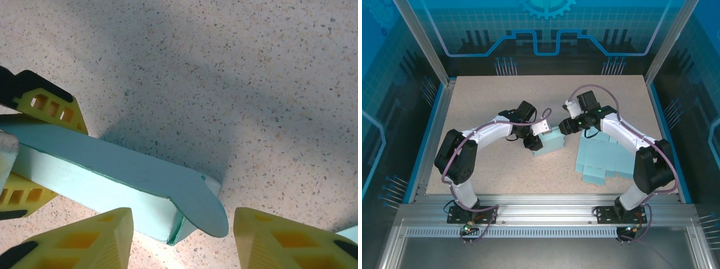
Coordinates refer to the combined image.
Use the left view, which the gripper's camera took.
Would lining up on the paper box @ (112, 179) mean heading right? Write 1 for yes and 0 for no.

0

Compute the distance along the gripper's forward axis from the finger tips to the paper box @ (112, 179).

0.027 m

